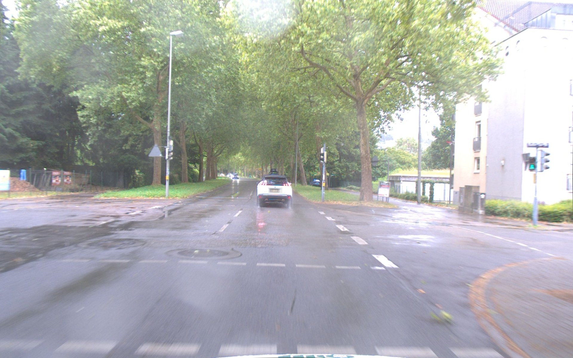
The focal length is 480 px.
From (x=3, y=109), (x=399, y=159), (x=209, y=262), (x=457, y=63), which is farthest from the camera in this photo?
(x=399, y=159)

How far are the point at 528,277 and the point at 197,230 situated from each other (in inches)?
323

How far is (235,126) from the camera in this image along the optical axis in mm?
58498

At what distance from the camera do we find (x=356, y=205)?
26955 millimetres

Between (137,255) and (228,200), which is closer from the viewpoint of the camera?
(137,255)

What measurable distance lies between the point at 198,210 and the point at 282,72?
1085 centimetres

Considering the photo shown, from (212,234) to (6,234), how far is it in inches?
192

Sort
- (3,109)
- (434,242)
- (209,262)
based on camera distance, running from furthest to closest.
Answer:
(3,109), (434,242), (209,262)

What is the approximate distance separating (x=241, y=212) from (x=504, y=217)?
42.1 feet

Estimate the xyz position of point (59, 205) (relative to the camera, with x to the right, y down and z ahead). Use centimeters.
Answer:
(-1005, 123, 2086)

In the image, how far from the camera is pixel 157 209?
2062 centimetres

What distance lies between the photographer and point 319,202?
93.1ft

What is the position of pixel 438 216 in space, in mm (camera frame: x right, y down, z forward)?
(7011, 1816, 22940)

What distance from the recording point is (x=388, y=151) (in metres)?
74.3

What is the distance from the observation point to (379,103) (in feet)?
104

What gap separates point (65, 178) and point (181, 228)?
28429 millimetres

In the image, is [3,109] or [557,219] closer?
[557,219]

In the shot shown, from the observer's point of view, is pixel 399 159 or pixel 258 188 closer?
pixel 258 188

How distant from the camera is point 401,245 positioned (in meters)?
11.2

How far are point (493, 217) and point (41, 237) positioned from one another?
19903mm

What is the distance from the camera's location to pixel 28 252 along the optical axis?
29.7 feet

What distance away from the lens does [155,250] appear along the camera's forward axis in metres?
9.66

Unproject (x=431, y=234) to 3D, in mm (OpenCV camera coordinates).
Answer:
(4202, 1663, 14387)
